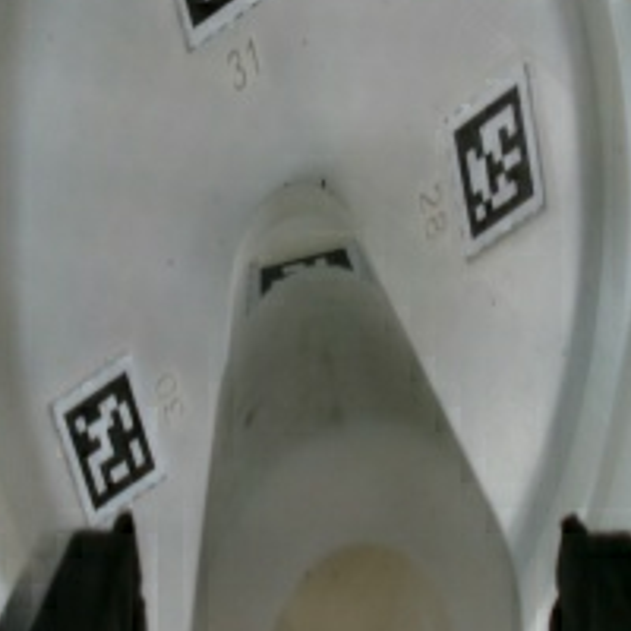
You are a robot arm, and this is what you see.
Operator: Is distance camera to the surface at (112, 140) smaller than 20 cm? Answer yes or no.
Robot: yes
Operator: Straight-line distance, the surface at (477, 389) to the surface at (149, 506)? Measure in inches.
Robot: 4.1 in
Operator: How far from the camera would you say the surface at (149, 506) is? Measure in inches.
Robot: 6.1 in
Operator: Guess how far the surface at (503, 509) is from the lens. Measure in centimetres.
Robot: 16.6 cm
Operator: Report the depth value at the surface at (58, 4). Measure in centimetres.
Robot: 12.7 cm
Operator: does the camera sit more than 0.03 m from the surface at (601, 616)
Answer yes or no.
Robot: yes
